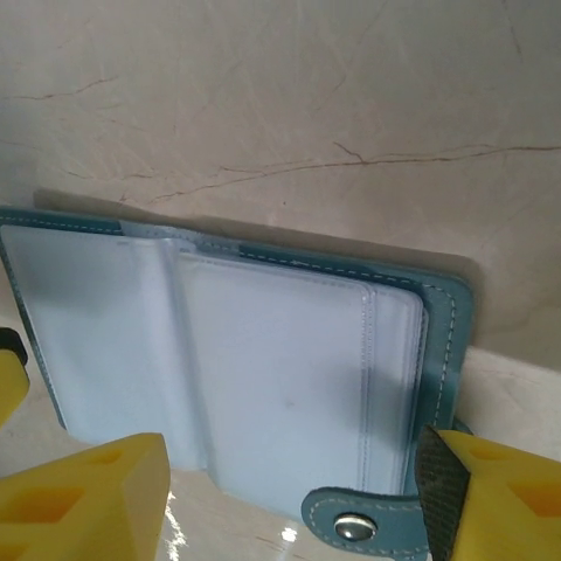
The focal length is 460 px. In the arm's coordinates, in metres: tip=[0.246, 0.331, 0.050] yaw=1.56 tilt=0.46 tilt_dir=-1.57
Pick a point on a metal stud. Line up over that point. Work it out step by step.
Metal stud: at (354, 530)
Spot straight below the gripper: (344, 372)
Gap right in the image: about 0.012 m
Gap up in the image: about -0.025 m
Image right, in the arm's axes = (cos(yaw), sin(yaw)) = (cos(1.56), sin(1.56)) = (0.011, 1.000)
Image up, in the arm's axes = (-sin(yaw), cos(yaw)) = (-1.000, 0.011)
Move = gap right * image right + gap up * image up = 0.012 * (0.011, 1.000) + (-0.025) * (-1.000, 0.011) = (0.025, 0.012) m
Target = tip + move = (0.246, 0.331) + (0.025, 0.012) = (0.271, 0.343) m
Distance to move = sqrt(0.025^2 + 0.012^2) = 0.028 m
Lined up already (within 0.02 m)? 0.028 >= 0.02, so no
